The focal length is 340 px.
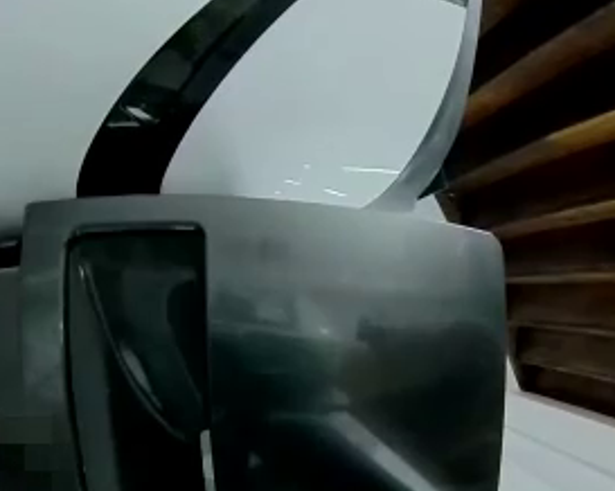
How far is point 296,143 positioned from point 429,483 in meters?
0.383

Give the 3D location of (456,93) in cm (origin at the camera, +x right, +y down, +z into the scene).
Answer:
(18.0, -20.4, 43.0)

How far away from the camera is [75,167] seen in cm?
35.2

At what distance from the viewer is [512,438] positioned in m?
1.548

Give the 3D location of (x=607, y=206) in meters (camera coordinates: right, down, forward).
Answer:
(1.007, -0.220, 0.984)

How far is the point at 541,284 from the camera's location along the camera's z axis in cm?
150.4

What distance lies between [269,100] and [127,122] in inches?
5.62

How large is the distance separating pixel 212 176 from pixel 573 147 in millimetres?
1281

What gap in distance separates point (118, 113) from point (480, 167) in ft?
4.788

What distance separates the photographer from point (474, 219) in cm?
166.6

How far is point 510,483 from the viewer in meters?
1.632

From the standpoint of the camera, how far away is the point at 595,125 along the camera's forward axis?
0.935 metres

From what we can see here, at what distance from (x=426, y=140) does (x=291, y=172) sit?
17.2 cm

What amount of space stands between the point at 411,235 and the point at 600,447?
180.7 centimetres

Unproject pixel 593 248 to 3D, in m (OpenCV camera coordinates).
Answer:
(1.112, -0.074, 1.133)

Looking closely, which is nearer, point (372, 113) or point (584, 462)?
point (372, 113)

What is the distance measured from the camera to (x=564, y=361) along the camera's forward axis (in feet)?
4.591

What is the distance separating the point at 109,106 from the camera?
1.092ft

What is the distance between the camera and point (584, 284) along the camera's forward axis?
1265mm
